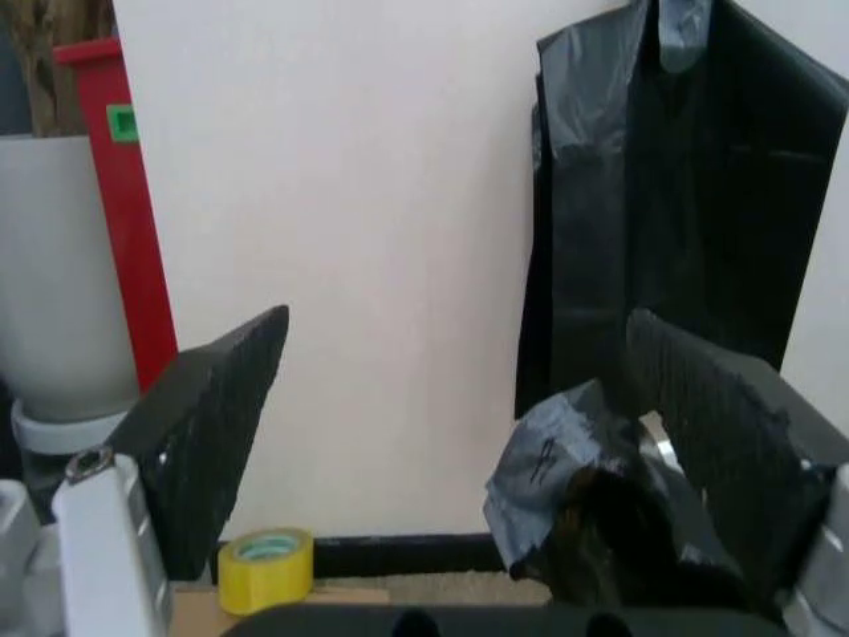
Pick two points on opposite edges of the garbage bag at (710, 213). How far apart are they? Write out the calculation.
True span ≈ 30.6 cm
Edges: (533, 202), (818, 220)
Apparent span = √((818 - 533)² + (220 - 202)²) = 286 px
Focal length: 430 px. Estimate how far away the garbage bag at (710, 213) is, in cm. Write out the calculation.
Depth = focal length · true span / apparent span = 430 · 30.6 / 286 = 46.0 cm
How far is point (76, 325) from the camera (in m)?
0.76
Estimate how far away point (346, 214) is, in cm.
52.8
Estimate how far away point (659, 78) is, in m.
0.44
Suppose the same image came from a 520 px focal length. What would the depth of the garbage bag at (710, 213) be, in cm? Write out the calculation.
Depth = focal length · true span / apparent span = 520 · 30.6 / 286 = 55.6 cm
